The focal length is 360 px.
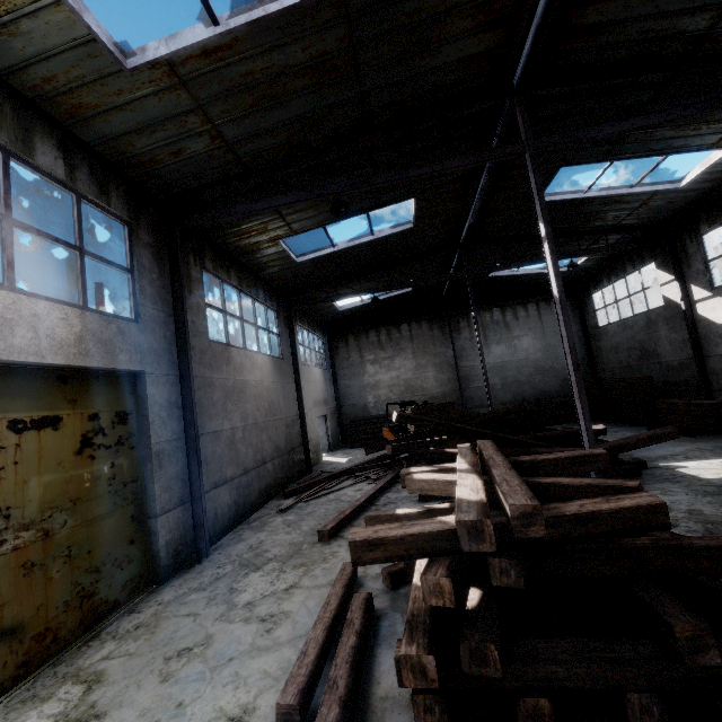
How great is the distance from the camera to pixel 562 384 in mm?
21969

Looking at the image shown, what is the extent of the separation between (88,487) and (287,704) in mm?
4439

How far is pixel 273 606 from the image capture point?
207 inches

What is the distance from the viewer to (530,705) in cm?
265

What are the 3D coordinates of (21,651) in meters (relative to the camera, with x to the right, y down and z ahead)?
(-4.12, 3.53, 4.39)

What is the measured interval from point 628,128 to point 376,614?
963 cm

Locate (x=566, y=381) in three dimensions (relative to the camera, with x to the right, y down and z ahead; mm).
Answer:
(12511, 1268, 21938)

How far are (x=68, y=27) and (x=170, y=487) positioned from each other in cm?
721

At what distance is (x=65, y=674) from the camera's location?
173 inches

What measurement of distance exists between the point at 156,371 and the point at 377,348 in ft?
56.8

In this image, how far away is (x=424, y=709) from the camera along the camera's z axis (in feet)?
9.20

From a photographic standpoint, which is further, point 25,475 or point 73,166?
point 73,166

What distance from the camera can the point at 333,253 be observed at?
13312 mm

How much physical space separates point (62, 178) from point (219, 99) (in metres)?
2.84

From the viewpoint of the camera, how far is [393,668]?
373cm

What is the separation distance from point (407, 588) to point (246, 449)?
6.59 meters

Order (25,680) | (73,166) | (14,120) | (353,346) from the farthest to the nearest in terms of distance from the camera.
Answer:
1. (353,346)
2. (73,166)
3. (14,120)
4. (25,680)

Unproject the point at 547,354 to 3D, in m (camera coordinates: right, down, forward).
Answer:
(11.49, -0.38, 22.22)

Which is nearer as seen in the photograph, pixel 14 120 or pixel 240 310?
pixel 14 120

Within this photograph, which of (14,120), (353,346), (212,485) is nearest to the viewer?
(14,120)

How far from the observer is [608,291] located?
3847 centimetres

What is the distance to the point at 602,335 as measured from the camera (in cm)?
2034
